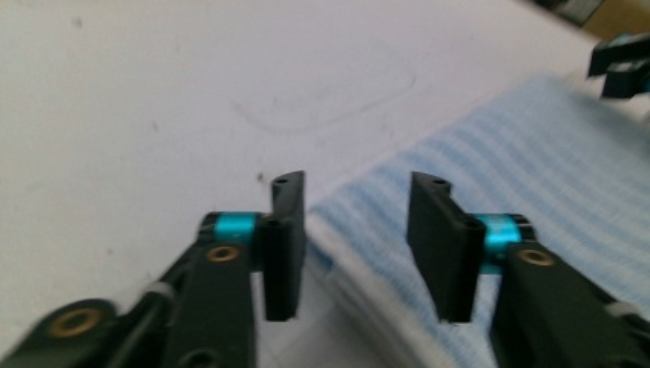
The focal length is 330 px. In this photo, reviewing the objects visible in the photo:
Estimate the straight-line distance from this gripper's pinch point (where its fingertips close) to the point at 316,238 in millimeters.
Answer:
24

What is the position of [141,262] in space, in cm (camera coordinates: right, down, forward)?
(-6.4, 2.8, 11.6)

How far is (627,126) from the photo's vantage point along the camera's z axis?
0.922 feet

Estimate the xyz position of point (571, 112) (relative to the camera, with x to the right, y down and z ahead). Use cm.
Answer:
(20.6, -5.8, 27.4)

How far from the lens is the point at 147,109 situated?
16.4 cm

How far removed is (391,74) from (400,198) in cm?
12.2

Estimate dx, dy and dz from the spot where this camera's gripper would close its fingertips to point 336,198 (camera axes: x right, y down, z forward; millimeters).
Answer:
(-5, 0, 38)

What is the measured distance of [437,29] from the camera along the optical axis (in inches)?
12.89

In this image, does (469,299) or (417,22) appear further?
(417,22)

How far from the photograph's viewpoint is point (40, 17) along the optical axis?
190 millimetres

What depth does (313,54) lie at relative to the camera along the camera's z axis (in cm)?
23.6

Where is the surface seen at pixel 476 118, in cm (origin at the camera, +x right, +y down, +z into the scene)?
(10.5, -4.4, 22.8)

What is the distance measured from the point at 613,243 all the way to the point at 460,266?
17.1cm

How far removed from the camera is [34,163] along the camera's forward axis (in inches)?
5.14

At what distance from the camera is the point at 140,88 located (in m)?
0.173

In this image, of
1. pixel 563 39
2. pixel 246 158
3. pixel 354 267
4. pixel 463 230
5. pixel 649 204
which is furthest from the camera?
pixel 563 39

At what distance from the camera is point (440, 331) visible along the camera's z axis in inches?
4.01

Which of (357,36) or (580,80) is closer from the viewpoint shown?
(357,36)

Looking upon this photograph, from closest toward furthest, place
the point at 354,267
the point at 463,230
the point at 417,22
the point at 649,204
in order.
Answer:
the point at 463,230
the point at 354,267
the point at 649,204
the point at 417,22

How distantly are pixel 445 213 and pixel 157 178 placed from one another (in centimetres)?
11.7

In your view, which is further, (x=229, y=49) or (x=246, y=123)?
(x=229, y=49)

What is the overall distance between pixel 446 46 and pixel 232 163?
24.6 centimetres

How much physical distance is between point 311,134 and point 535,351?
0.144 meters

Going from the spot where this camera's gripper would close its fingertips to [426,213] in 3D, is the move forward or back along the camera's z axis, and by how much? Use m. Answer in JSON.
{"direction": "back", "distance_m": 0.022}

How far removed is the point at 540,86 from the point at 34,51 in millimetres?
361

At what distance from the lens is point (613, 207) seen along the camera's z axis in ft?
0.669

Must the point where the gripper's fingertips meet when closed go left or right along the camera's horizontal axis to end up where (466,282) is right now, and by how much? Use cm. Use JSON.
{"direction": "right", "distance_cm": 2.2}
